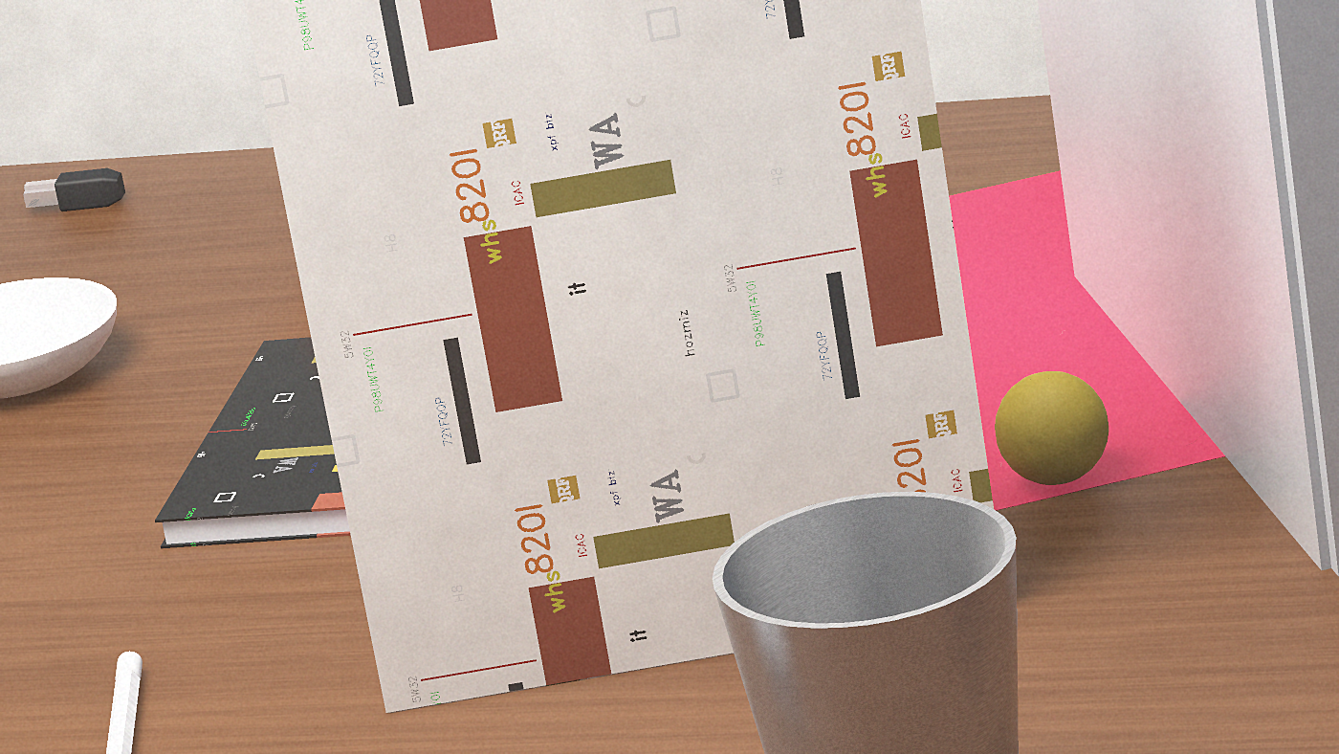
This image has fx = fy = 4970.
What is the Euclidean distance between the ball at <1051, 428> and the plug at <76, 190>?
59cm
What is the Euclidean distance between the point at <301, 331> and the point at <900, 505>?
55cm
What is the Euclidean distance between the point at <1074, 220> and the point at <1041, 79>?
49cm
